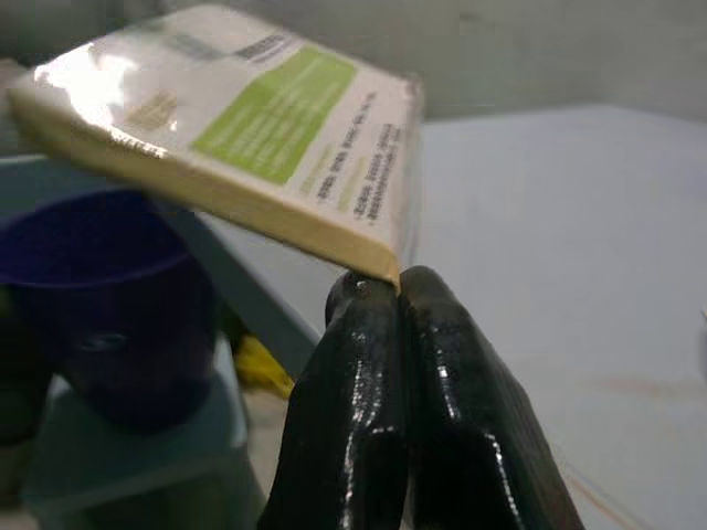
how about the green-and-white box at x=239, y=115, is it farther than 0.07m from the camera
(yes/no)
Yes.
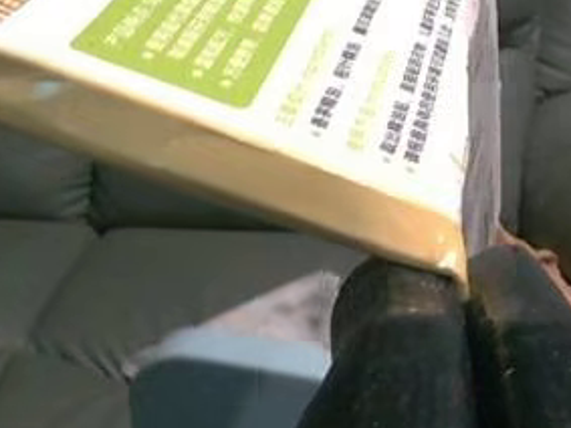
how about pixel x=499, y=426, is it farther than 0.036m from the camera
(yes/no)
Yes.
